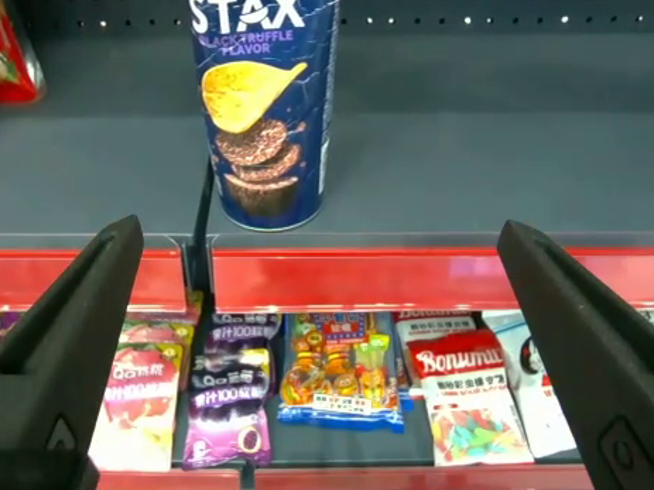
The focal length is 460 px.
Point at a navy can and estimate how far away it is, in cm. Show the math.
Pixel: (260, 120)
Endpoints: (205, 112), (329, 112)
Span in pixels = 329 - 205 = 124 px
Actual span ~ 6.3 cm
Distance from the camera = focal length * actual span / span in pixels = 460 * 6.3 / 124 = 23.4 cm
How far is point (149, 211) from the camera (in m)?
0.30
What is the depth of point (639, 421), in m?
0.07
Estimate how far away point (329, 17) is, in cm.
20.4
